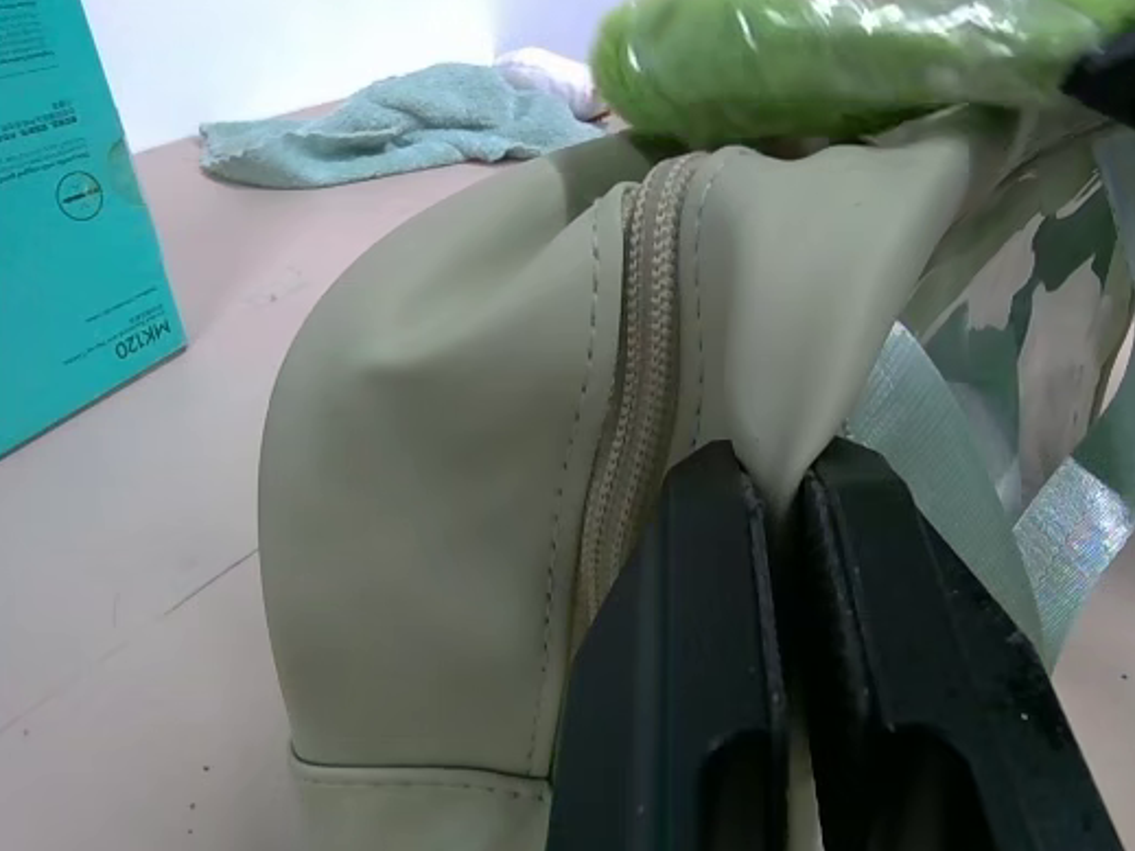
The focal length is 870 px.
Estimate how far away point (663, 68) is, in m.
0.113
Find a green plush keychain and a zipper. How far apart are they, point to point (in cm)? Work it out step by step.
Green plush keychain: pixel (724, 55), depth ≈ 11.1 cm
Zipper: pixel (633, 451), depth ≈ 10.6 cm
Difference in the image plane ≈ 5.2 cm
Depth difference = 11.1 - 10.6 = 0.5 cm
Straight-line distance = sqrt(difference in the image plane^2 + depth difference^2) = sqrt(5.2^2 + 0.5^2) = 5.2 cm
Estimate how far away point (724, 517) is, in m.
0.074
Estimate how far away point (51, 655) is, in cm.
23.5
